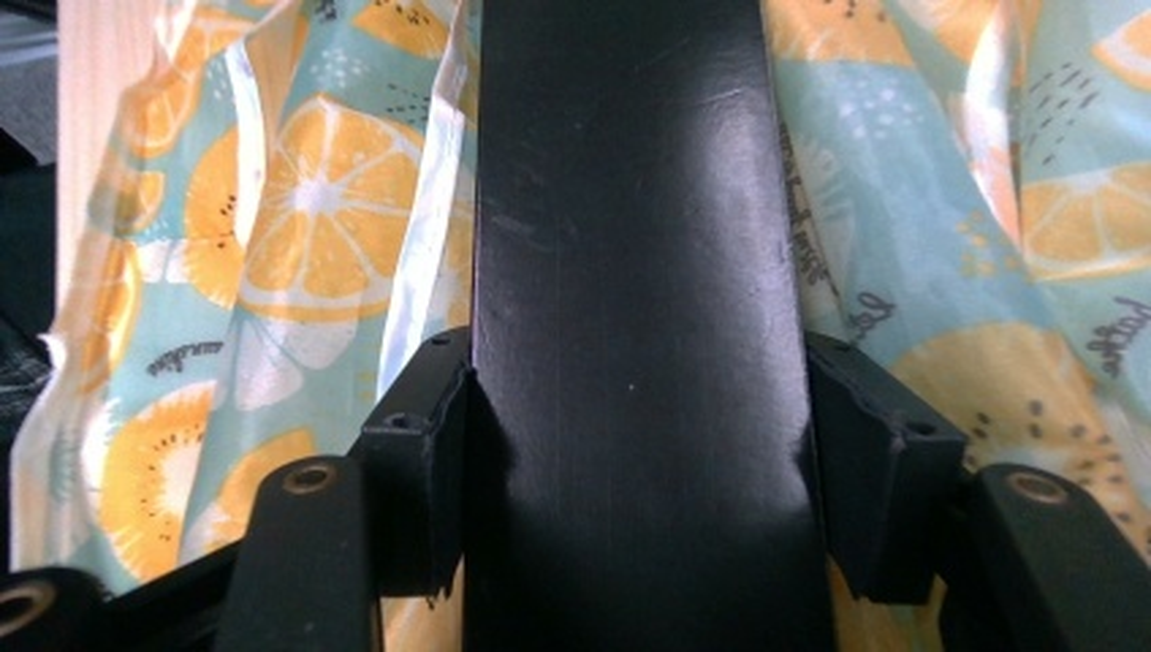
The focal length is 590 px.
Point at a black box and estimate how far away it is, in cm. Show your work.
Pixel: (639, 273)
Opposite edges: (473, 325), (796, 325)
Size in the image = 796 - 473 = 323 px
Actual size ≈ 4.8 cm
Depth = focal length * actual size / size in the image = 590 * 4.8 / 323 = 8.8 cm
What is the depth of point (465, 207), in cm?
12.6
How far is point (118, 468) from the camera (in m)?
0.135
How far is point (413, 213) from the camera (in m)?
0.129
